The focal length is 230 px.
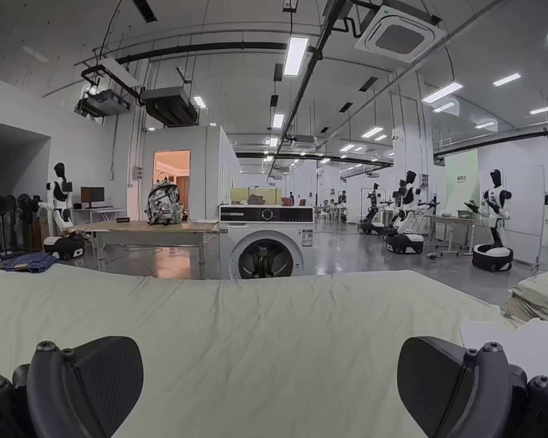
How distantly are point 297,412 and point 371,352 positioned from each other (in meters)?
0.209

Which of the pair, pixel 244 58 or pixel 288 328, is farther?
pixel 244 58

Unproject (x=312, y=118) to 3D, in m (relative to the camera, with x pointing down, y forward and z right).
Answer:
(-3.827, 8.060, 1.465)

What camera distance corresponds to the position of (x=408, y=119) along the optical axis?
18.238 feet

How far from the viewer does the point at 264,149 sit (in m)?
8.075

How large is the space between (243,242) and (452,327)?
114.0 cm

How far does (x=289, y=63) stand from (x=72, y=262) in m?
4.828

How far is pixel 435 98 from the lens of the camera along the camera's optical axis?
3.810 metres

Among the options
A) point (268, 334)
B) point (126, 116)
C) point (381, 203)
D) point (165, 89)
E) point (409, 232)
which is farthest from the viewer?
point (381, 203)

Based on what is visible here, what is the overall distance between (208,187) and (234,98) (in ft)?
12.645

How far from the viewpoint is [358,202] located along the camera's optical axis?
7139 mm

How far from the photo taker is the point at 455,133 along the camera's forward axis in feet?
21.592

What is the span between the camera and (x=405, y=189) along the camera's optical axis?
382.1cm

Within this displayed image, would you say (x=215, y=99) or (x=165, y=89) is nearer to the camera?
(x=165, y=89)

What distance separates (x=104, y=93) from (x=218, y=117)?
14.747 feet

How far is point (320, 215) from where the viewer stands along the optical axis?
739.2 cm

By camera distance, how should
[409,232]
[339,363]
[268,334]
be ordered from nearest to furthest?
1. [339,363]
2. [268,334]
3. [409,232]

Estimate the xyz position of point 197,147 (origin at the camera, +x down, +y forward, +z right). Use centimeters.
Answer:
(-201.9, 593.4, -212.1)

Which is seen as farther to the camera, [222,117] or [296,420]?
[222,117]

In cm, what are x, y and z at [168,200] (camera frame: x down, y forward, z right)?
(-11.6, 127.3, -63.2)

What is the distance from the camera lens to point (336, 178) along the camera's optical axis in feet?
24.572

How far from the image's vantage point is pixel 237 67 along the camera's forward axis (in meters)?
5.966

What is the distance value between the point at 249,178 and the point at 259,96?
3077 mm
